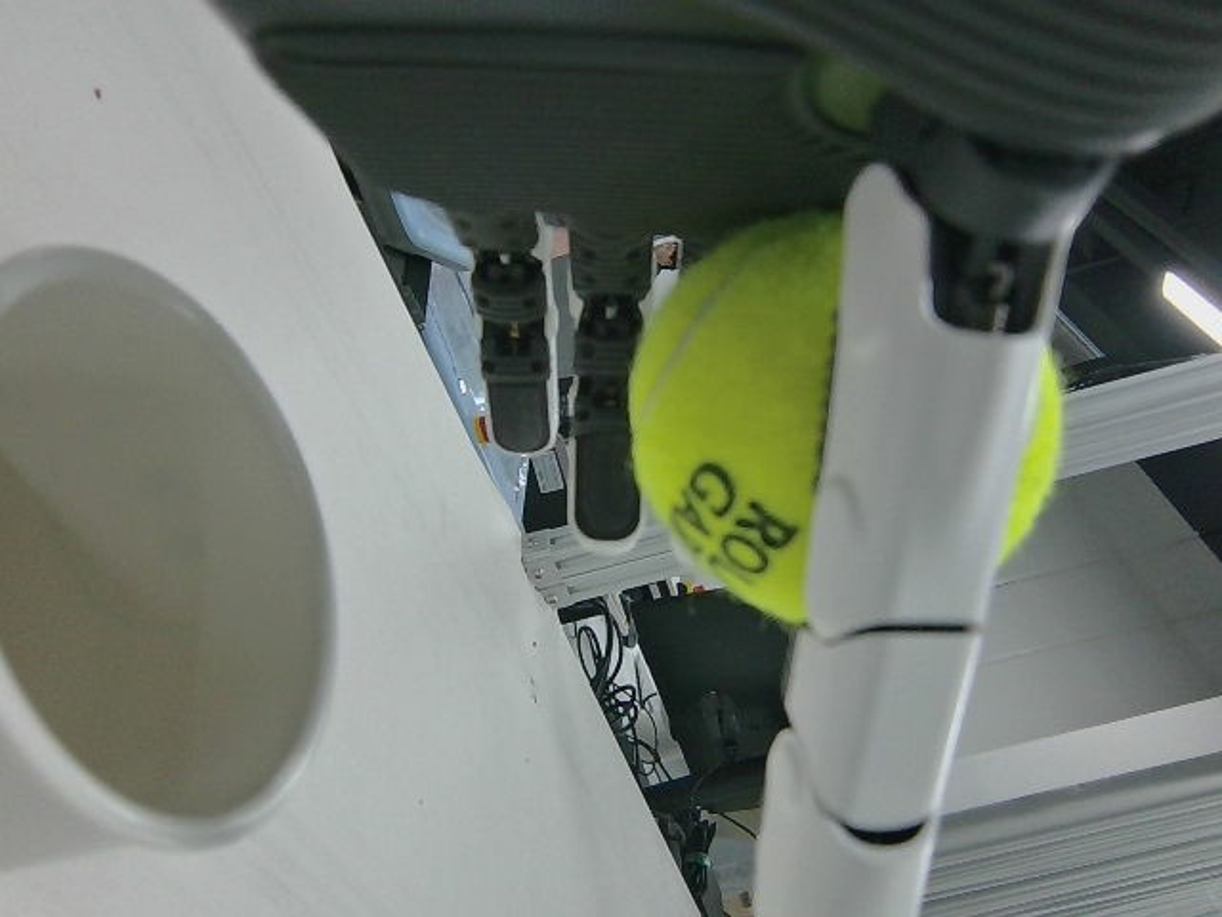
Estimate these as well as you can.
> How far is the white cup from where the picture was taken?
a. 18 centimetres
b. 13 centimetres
a. 18 centimetres
